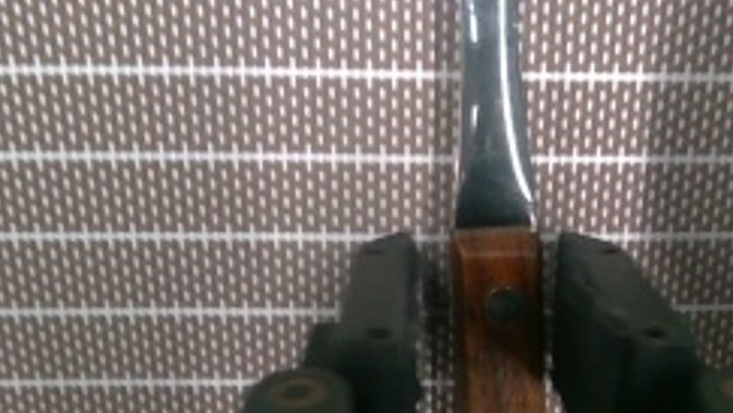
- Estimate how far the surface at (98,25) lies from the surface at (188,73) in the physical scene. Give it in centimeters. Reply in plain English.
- The 3D distance between the surface at (188,73) and the surface at (98,25) comes to 1.4 centimeters.
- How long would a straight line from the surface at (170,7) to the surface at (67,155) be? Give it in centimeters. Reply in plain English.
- The surface at (67,155) lies at a distance from the surface at (170,7) of about 2.8 centimeters.
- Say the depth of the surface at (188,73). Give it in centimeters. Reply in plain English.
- The surface at (188,73) has a depth from the camera of 10.1 centimeters.
